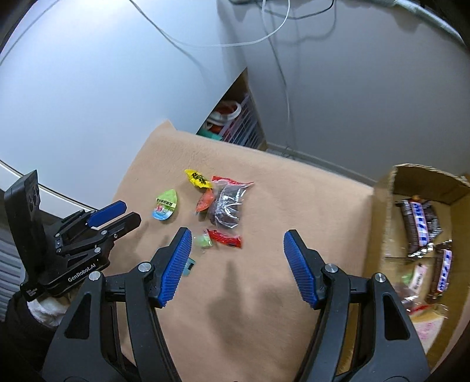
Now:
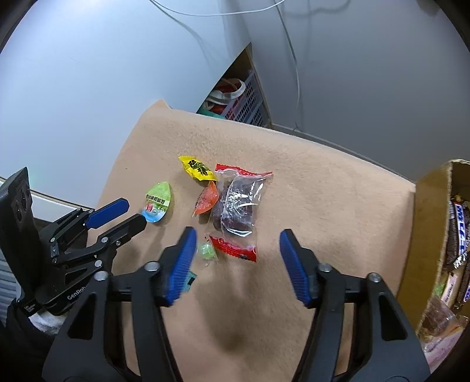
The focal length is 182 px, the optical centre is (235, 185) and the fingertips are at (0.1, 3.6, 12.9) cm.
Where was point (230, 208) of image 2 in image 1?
[222, 206]
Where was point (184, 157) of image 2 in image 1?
[188, 170]
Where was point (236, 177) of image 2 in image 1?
[227, 185]
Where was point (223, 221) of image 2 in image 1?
[216, 215]
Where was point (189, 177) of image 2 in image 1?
[192, 185]
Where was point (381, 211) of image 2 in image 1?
[340, 209]
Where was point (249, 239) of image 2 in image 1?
[236, 230]
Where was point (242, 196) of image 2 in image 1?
[231, 198]
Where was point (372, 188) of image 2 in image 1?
[332, 192]
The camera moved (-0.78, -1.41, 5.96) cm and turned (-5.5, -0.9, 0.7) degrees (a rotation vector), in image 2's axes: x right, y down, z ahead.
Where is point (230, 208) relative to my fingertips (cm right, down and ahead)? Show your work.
Match in image 1: (222, 206)
Lens distortion: small
Corrected for the turn = (222, 206) rotated by (5.5, 0.9, -0.7) degrees = (225, 189)
Shift in y = 189 − 208 = -19 px
Pixels from centre = 189 − 185 = 4 px
Depth = (focal length × move down − pixels from centre × move ahead) / shift = (182 × (-1.41) − 4 × 5.96) / (-19) = (-256.62 − 23.84) / (-19) = -280.46 / (-19) = 14.8 cm
Right of the camera = (x − centre x) × depth / focal length = (230 − 235) × 14.8 / 182 = -0.4 cm
Down from the camera = (y − centre y) × depth / focal length = (208 − 185) × 14.8 / 182 = 1.9 cm
Offset = (right, down, depth) − fingertips = (-0.4, 1.9, 14.8) − (0.1, 3.6, 12.9) = (-0.5, -1.7, 1.9) cm
Between the fingers? no
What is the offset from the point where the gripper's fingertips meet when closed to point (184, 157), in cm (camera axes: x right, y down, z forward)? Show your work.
Match in image 1: (188, 170)
Lens distortion: small
Corrected for the turn = (188, 170) rotated by (5.5, 0.9, -0.7) degrees = (190, 153)
Shift in x = 190 − 184 = 6 px, too small to triangulate
Depth ≈ 19.3 cm
Right of the camera ≈ -5.7 cm
Down from the camera ≈ -3.1 cm
Offset = (right, down, depth) − fingertips = (-5.7, -3.1, 19.3) − (0.1, 3.6, 12.9) = (-5.8, -6.7, 6.4) cm
Between the fingers? no
